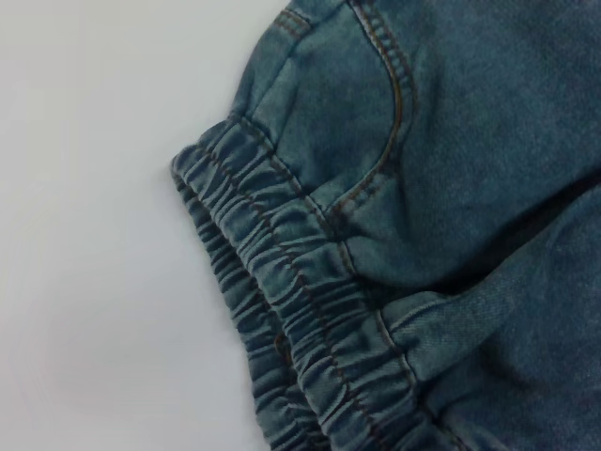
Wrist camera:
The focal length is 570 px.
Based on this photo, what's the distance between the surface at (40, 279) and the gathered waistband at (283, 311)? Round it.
12 centimeters
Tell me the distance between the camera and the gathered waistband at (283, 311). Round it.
24 centimeters
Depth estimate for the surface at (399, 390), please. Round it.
22 centimeters
